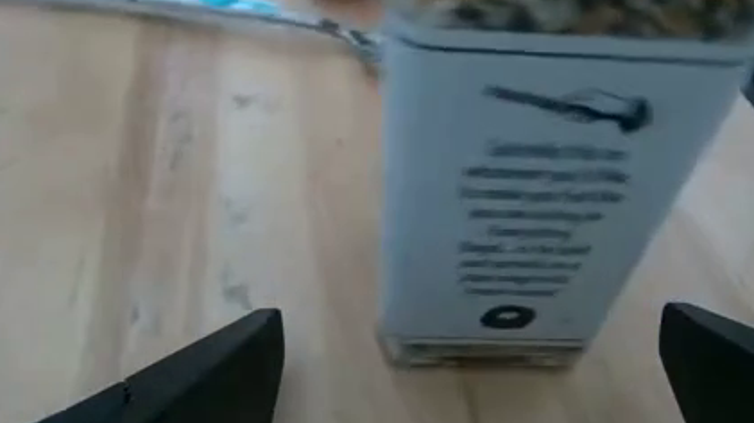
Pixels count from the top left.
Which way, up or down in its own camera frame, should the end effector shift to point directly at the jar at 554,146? up
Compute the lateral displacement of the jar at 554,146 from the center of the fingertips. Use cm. 0.6 right
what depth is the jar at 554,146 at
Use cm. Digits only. 6.7
